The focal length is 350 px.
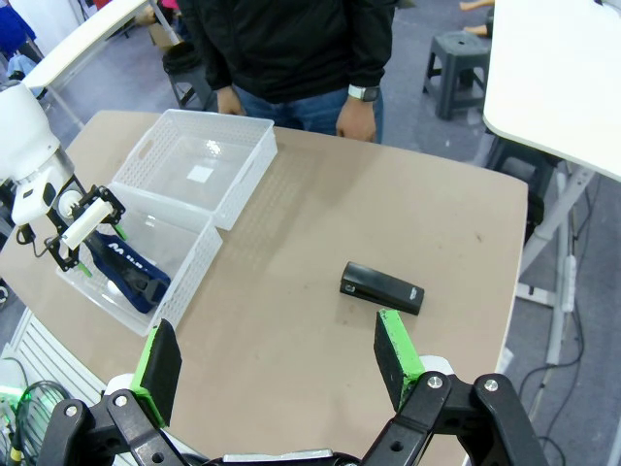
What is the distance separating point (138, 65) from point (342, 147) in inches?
121.53

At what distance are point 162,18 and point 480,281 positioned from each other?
7.832ft

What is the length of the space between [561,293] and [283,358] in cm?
130.8

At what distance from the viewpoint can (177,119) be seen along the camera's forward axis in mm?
715

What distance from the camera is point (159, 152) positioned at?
71.5 cm

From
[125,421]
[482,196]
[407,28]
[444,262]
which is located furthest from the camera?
[407,28]

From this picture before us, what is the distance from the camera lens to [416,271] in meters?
0.50

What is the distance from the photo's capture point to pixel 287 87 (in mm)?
745

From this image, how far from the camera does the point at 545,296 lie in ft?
4.04

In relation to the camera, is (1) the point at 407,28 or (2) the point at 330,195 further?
(1) the point at 407,28

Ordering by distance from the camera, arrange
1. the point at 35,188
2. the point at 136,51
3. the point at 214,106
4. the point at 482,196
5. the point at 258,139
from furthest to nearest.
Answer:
1. the point at 136,51
2. the point at 214,106
3. the point at 258,139
4. the point at 482,196
5. the point at 35,188

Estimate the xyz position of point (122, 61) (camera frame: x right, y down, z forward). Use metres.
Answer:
(-1.928, -1.824, 2.932)

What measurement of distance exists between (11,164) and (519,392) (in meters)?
1.57

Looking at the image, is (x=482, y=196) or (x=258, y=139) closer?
(x=482, y=196)

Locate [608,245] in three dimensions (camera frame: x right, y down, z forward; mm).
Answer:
(1448, 25, 1277)

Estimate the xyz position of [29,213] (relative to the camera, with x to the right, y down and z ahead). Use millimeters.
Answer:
(-363, -35, 352)

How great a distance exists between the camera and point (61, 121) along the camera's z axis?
2.78 m

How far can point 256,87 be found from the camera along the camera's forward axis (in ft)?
2.48

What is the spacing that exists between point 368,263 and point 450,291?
0.13 m

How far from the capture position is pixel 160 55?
108.39 inches

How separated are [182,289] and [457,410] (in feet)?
1.59

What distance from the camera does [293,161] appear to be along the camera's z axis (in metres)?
0.65

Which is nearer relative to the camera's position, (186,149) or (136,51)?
(186,149)
